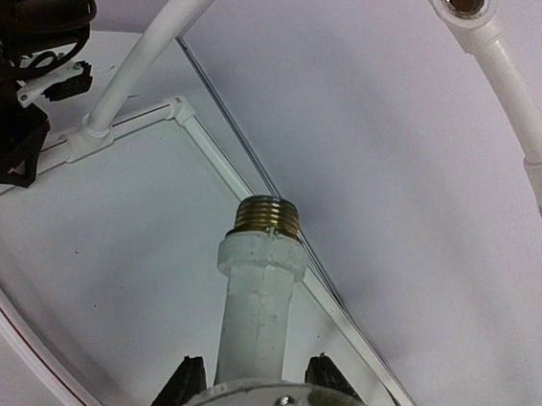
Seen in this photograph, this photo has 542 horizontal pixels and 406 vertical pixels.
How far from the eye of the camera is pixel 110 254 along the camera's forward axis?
328 millimetres

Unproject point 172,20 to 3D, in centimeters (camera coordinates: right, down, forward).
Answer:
(-7.9, -15.1, 23.5)

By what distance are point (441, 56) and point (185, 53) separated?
0.51m

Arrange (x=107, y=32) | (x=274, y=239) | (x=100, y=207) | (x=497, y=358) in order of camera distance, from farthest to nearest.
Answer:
(x=497, y=358) → (x=107, y=32) → (x=100, y=207) → (x=274, y=239)

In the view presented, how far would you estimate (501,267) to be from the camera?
48.4 cm

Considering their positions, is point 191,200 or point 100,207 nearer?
point 100,207

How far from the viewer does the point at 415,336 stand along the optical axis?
23.87 inches

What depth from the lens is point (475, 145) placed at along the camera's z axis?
45.8cm

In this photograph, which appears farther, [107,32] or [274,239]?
[107,32]

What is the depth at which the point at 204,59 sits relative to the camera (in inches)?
25.68

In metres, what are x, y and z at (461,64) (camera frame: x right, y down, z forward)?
(0.302, -0.217, 0.432)

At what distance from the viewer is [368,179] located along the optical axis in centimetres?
56.7

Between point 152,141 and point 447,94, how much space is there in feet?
1.51

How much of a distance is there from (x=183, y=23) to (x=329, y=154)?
394 millimetres

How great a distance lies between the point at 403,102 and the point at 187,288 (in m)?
0.43

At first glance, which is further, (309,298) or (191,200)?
(309,298)

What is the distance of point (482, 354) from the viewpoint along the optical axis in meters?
0.54

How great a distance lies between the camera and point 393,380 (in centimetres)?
60.1

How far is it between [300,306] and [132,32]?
592mm

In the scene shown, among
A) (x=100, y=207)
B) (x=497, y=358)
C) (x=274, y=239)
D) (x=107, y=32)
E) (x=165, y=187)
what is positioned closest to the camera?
(x=274, y=239)

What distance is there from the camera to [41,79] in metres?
0.21

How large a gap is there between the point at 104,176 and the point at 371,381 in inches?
23.64

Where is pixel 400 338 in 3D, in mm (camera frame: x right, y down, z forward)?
(277, 284, 623)
